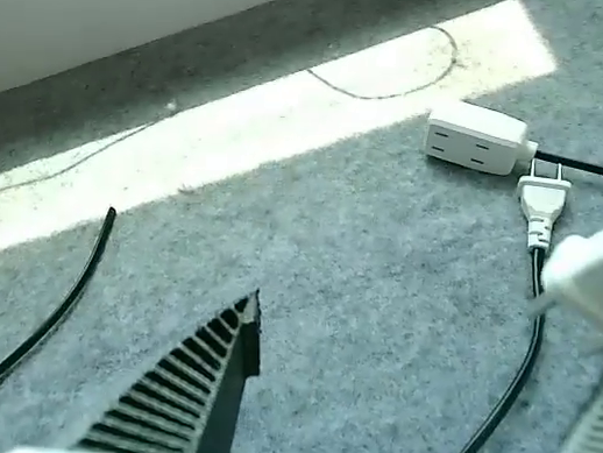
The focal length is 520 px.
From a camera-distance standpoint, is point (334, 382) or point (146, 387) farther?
point (334, 382)

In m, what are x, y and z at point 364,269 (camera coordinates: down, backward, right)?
(0.021, -0.263, 0.032)

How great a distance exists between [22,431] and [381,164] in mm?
227

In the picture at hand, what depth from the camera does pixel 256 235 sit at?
288 mm

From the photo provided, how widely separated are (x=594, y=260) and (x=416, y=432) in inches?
5.63

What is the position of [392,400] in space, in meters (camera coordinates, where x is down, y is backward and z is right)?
(0.072, -0.221, 0.038)

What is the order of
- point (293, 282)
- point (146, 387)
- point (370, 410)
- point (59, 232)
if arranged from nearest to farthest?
point (146, 387) → point (370, 410) → point (293, 282) → point (59, 232)

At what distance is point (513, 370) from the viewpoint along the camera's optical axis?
22.1cm

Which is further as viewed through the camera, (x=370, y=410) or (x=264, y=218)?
(x=264, y=218)

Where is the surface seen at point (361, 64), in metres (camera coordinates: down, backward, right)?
(-0.114, -0.371, 0.042)

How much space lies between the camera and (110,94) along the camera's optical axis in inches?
15.70

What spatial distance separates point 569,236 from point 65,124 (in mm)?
338

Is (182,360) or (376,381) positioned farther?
(376,381)

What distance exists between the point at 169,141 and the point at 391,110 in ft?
0.487

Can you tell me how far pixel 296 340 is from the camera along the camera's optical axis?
0.803 feet

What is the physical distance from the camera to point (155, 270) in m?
0.284

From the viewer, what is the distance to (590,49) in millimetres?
340

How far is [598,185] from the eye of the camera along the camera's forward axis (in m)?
0.272

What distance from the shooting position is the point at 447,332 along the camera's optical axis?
236 millimetres

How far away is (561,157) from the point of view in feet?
0.896

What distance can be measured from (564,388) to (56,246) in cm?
27.2

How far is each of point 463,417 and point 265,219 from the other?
142mm

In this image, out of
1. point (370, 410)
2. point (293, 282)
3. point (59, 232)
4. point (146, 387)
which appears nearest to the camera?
point (146, 387)
